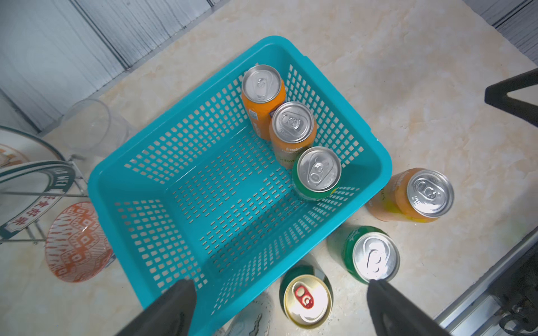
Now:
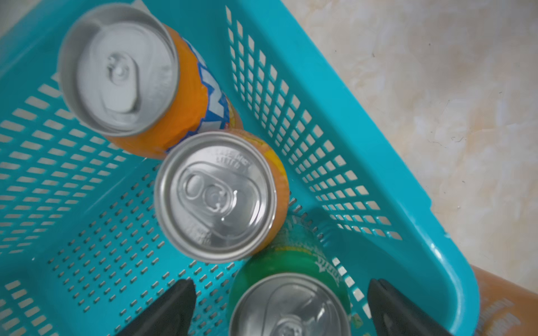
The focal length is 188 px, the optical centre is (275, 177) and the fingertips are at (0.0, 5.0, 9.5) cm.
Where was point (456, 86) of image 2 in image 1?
[400, 100]
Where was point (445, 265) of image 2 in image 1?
[377, 151]
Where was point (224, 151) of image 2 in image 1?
[295, 108]
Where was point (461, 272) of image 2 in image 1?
[383, 154]
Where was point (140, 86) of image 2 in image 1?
[268, 88]
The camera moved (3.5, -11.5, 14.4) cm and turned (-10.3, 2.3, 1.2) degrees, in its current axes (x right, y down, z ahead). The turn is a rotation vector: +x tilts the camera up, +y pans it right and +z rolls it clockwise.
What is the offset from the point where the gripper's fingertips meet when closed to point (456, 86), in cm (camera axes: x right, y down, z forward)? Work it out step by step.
In image 1: (400, 100)
Lens distortion: small
Without the rotation = (400, 100) rotated by (10.3, -2.3, -1.2) degrees = (399, 57)
Parallax in x = 399 - 456 = -57 px
Pixels from centre = 399 - 275 = 124 px
Depth = (focal length · move right - pixels from centre · move ahead) / parallax = (188 · 3.5 - 124 · 14.4) / (-57) = (658 - 1785.6) / (-57) = -1127.6 / (-57) = 19.8 cm
Right of the camera ≈ 19.0 cm
Down from the camera ≈ -9.1 cm
Offset = (right, down, depth) - fingertips = (19.0, -9.1, 19.8) - (0.0, 5.0, 9.5) = (19.0, -14.1, 10.3) cm
Would the fingertips close on that exact spot? no
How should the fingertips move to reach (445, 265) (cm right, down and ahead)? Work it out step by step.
In image 1: (377, 151)
Lens distortion: small
Without the rotation = (377, 151) rotated by (10.3, -2.3, -1.2) degrees = (371, 114)
Parallax in y = 114 - 265 = -151 px
Pixels from centre = 114 - 177 = -63 px
Depth = (focal length · move down - pixels from centre · move ahead) / parallax = (188 · (-11.5) - (-63) · 14.4) / (-151) = (-2162 - (-907.2)) / (-151) = -1254.8 / (-151) = 8.3 cm
Right of the camera ≈ 7.5 cm
Down from the camera ≈ 3.6 cm
Offset = (right, down, depth) - fingertips = (7.5, 3.6, 8.3) - (0.0, 5.0, 9.5) = (7.5, -1.4, -1.2) cm
Would the fingertips close on that exact spot? no
